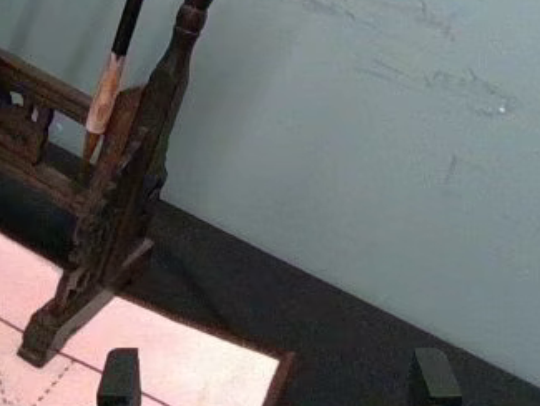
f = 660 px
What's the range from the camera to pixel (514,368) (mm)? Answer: 439 mm
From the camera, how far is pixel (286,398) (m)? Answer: 0.335 m
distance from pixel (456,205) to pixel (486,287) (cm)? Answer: 5.9 cm
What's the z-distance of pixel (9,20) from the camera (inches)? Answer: 17.0 in
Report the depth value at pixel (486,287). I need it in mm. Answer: 422 mm
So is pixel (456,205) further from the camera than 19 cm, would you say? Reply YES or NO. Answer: YES
